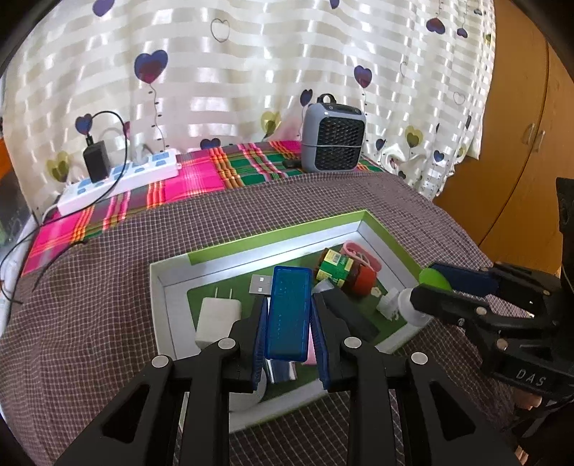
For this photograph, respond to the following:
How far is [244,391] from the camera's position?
6.4 centimetres

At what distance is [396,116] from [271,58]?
0.423 m

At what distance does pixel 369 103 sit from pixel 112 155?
63.8 cm

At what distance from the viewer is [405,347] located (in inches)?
6.67

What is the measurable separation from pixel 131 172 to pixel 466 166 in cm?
113.8

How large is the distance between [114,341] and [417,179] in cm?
92.5

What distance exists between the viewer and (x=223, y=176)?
1.148ft

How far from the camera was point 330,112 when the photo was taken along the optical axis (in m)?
0.299

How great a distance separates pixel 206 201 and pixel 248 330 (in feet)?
0.794

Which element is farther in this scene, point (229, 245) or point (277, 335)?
point (229, 245)

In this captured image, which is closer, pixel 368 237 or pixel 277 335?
pixel 277 335

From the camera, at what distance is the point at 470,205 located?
0.714 meters

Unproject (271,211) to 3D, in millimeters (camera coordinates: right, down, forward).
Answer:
(-20, -43, 291)

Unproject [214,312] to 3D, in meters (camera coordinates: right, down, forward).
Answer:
(-0.055, 0.054, 0.158)

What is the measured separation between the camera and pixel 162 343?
0.128m

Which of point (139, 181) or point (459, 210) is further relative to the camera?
point (459, 210)

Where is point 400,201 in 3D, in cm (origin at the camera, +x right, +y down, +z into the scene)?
(21.0, -7.7, 36.2)

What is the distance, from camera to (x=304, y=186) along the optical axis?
1.119 ft

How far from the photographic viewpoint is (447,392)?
4.4 cm

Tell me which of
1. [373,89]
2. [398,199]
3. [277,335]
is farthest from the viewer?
[373,89]

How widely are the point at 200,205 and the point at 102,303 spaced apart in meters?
0.179

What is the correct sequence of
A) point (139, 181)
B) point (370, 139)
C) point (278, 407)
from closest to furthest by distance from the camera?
point (278, 407), point (139, 181), point (370, 139)

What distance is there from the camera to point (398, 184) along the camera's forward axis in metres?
0.413
